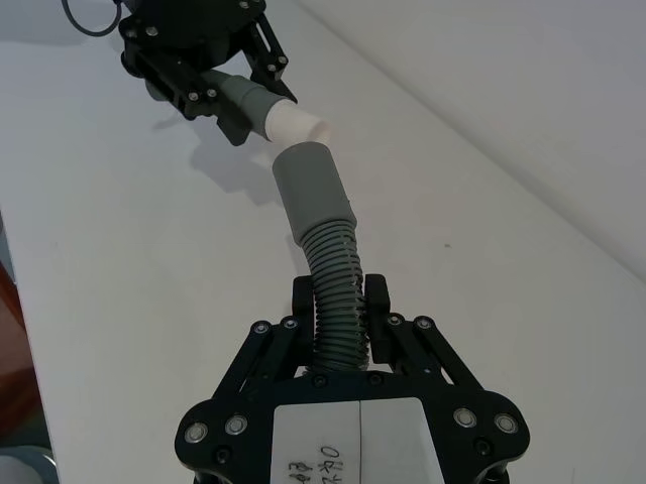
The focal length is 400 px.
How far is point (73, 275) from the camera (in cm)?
30.0
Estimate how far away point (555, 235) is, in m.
0.389
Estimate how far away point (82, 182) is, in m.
0.358
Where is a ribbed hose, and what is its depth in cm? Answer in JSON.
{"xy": [330, 242], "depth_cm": 16.7}
